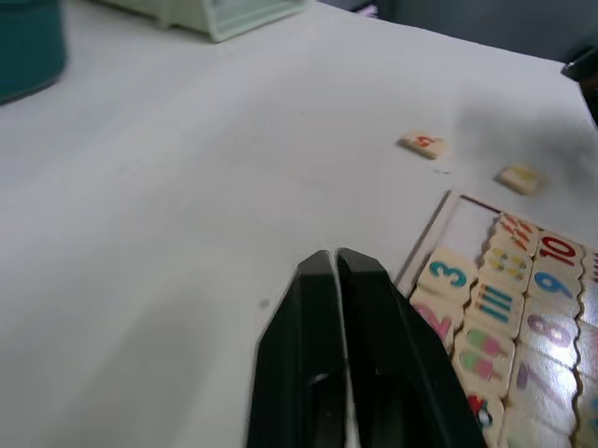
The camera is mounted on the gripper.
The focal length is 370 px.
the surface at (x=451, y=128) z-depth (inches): 14.4
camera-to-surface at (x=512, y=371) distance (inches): 6.7
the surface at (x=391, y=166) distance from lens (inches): 11.8
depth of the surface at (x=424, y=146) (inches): 12.7
